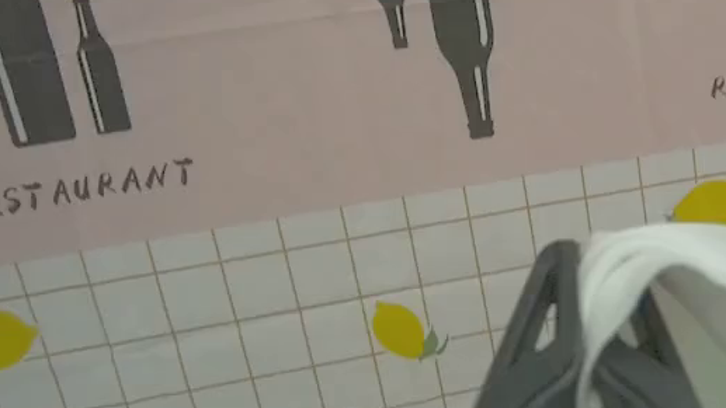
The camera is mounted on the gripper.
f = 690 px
Prompt: Along the viewing direction, how far away is pixel (619, 27)?
Response: It's roughly 521 mm from the lens.

Prompt: In this picture, how far from the camera is pixel (110, 150)?
Response: The camera is 583 mm from pixel (110, 150).

Prompt: Quick check: how far is pixel (619, 27) from pixel (353, 211)?
Response: Somewhere around 261 mm.

